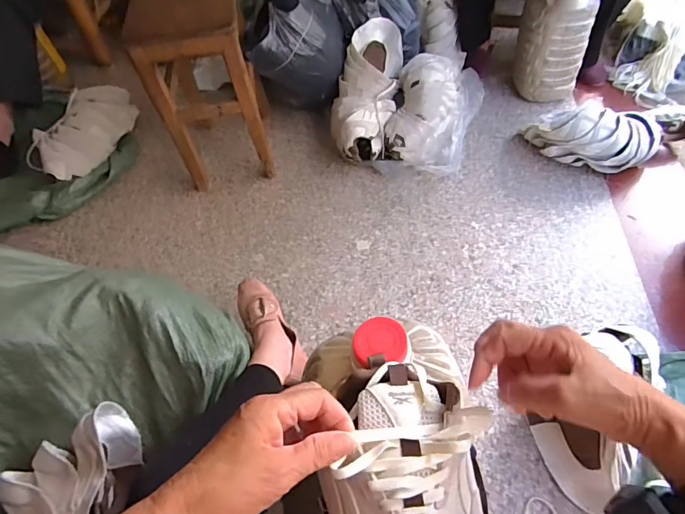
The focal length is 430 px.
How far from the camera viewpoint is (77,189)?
45.61 inches

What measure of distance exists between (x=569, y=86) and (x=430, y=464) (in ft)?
4.396

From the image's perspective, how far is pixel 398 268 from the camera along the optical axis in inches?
39.05

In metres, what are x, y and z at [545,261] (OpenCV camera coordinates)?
(0.473, 0.011, 0.971)

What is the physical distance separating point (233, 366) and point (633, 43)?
5.038 ft

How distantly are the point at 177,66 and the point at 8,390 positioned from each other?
88.3 cm

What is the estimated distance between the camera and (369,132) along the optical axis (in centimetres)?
113.2

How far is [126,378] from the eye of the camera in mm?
747

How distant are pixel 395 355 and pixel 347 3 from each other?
45.40 inches

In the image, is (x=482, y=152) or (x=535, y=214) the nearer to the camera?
(x=535, y=214)

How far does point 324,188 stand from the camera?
117.1cm

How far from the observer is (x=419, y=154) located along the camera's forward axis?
3.721 ft

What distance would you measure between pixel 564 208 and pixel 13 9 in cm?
157.4

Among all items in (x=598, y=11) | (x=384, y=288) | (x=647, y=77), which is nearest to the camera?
(x=384, y=288)

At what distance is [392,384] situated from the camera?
1.215 feet

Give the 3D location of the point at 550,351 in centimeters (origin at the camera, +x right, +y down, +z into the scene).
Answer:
(15.4, 6.9, 30.8)

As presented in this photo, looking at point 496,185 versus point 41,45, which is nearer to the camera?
point 496,185

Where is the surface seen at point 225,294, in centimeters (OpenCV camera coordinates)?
(-25.8, 8.5, 99.6)

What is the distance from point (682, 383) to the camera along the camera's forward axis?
0.776m

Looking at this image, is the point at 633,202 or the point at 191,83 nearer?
the point at 633,202

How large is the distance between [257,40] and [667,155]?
1.147m

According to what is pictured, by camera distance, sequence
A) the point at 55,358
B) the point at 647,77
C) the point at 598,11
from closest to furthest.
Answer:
1. the point at 55,358
2. the point at 598,11
3. the point at 647,77

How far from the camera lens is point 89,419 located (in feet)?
2.128
